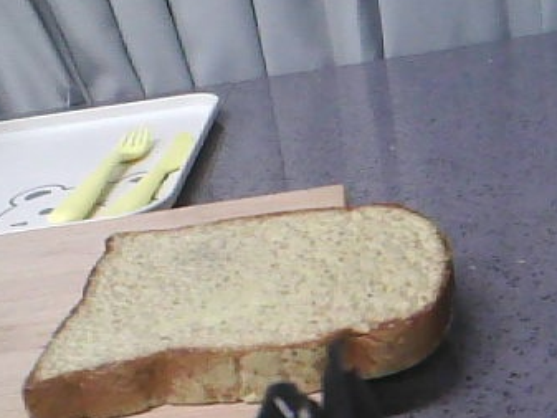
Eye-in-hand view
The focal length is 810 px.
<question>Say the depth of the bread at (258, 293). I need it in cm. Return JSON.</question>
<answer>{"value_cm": 28.8}</answer>
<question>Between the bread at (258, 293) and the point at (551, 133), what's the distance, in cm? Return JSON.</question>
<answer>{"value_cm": 27.9}</answer>
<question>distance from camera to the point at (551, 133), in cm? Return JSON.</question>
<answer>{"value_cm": 49.3}</answer>
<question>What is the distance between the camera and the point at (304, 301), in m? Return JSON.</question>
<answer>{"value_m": 0.277}</answer>
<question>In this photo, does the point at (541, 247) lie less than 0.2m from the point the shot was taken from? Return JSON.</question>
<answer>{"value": false}</answer>
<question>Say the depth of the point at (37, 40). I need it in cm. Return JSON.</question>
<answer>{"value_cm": 75.8}</answer>
